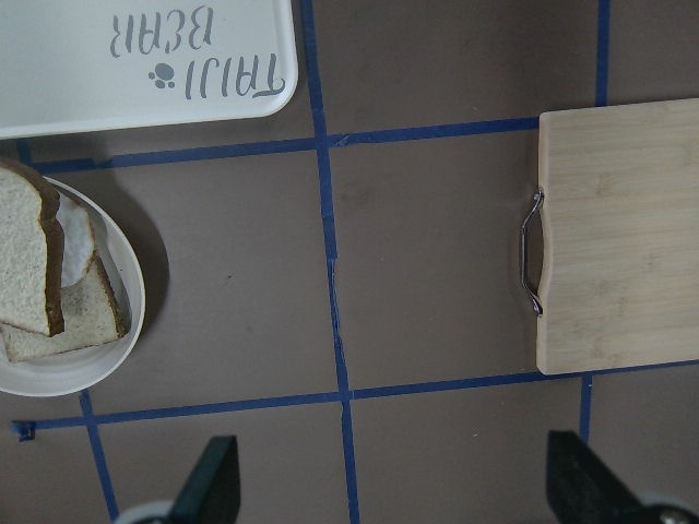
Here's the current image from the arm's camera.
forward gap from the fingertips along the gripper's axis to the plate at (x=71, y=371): 28.7cm
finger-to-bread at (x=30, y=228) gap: 34.5cm
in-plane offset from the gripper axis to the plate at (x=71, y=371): Left: 26.4cm, down: 7.3cm
